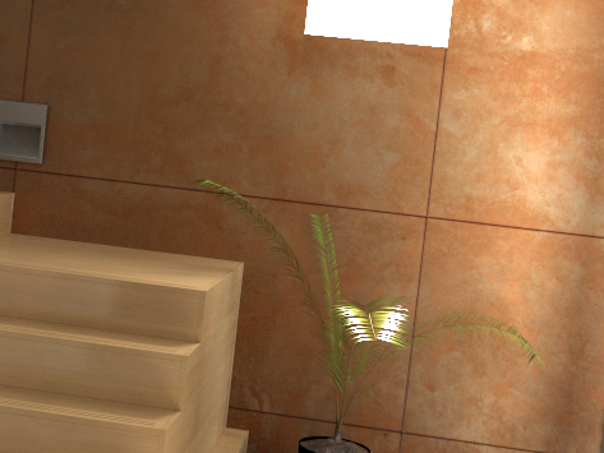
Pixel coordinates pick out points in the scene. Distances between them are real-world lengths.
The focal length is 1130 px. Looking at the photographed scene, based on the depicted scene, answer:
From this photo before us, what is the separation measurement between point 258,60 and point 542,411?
1.88 m

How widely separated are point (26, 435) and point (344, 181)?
6.24ft

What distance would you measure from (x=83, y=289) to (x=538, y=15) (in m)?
2.20

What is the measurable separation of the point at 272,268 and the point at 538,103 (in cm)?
130

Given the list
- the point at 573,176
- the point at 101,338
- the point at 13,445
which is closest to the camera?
the point at 13,445

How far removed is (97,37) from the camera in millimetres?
4863

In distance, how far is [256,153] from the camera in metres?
4.84

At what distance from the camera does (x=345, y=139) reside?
4.81 metres

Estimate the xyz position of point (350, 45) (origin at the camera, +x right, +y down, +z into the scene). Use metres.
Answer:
(0.20, -0.77, 4.78)

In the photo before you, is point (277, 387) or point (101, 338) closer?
point (101, 338)

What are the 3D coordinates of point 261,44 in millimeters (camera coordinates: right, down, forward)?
(-175, -781, 4809)

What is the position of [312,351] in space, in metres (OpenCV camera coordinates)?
(0.04, 0.53, 4.88)

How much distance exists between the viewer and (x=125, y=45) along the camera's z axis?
4.85m

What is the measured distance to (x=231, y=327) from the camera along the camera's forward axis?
471 cm

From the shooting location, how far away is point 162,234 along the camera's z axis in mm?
4897

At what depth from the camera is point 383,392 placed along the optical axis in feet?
16.0

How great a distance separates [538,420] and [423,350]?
0.55 m

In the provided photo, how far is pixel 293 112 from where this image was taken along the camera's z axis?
190 inches

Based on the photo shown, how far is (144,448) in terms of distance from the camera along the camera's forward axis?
3.42 meters

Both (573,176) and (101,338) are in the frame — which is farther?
(573,176)

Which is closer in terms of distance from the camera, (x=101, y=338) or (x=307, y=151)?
(x=101, y=338)

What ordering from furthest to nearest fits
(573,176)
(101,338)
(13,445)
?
(573,176) → (101,338) → (13,445)

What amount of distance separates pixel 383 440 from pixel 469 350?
1.74 ft
